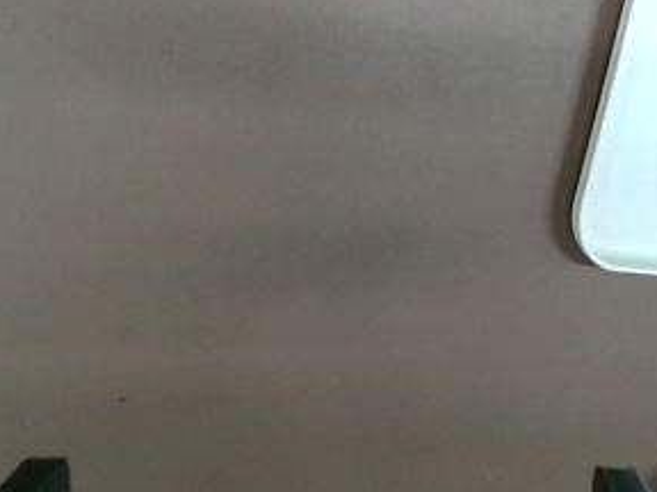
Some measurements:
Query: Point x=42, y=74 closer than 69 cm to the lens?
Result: Yes
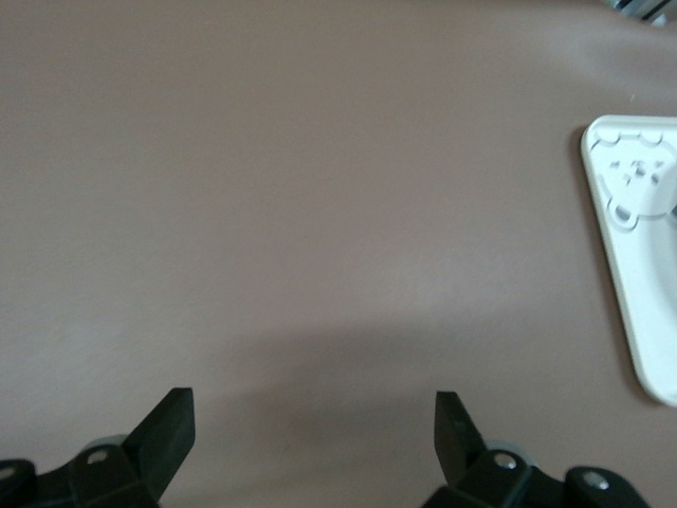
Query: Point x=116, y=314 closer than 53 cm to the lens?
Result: Yes
